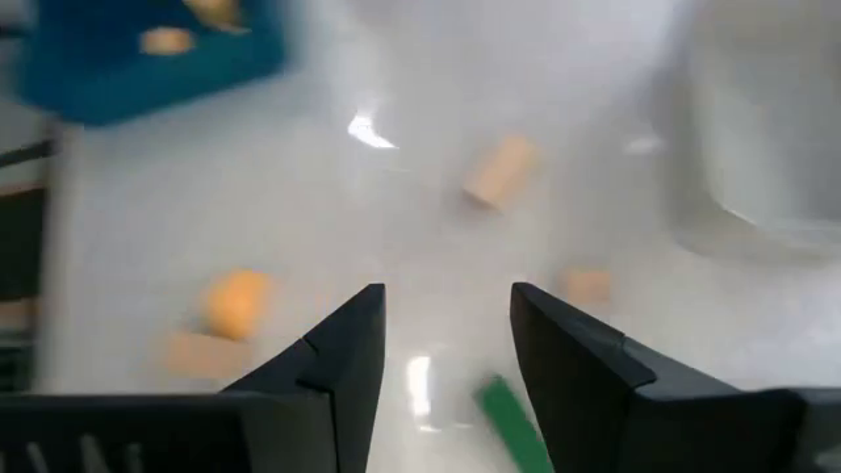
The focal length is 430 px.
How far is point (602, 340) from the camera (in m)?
0.07
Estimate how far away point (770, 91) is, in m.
0.33
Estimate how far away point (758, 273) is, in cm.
29.8
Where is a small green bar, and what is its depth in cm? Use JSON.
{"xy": [513, 421], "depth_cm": 28.5}
